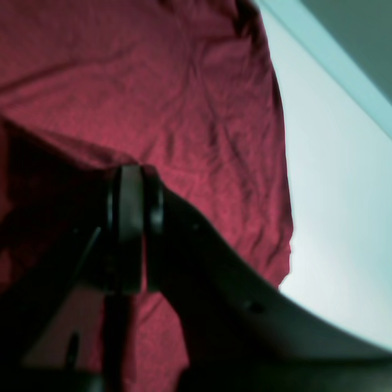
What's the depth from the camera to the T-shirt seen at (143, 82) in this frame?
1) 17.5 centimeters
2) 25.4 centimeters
2)
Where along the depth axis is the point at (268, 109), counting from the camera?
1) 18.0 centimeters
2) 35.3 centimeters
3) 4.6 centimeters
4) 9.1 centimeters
2)
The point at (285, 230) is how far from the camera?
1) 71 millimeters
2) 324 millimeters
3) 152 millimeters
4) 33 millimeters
2)
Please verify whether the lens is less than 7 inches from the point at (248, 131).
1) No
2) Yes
1)
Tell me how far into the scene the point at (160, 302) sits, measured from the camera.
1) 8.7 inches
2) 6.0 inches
1)
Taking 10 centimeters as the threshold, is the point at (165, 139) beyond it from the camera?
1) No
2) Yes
2)
